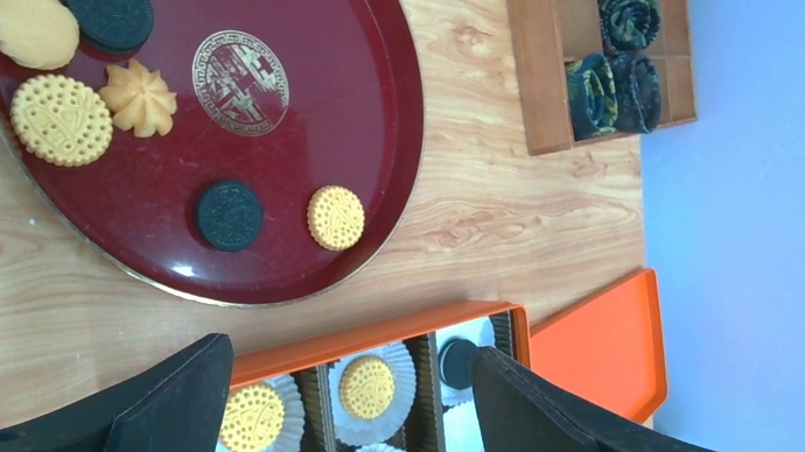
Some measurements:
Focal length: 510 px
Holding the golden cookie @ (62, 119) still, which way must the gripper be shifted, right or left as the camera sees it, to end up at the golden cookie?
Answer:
left
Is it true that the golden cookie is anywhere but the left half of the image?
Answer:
no
